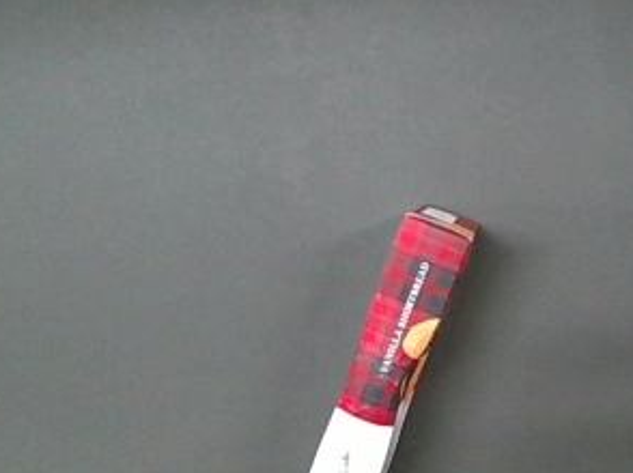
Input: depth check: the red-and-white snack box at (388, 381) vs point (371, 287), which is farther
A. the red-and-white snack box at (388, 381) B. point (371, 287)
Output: B.
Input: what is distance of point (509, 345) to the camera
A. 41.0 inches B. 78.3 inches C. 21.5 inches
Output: C.
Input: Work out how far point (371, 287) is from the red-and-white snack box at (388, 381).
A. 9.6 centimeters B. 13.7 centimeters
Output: A.
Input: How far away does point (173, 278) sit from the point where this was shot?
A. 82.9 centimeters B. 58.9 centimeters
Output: B.
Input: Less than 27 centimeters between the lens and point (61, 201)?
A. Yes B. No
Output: B.
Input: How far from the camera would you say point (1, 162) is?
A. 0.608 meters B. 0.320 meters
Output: A.
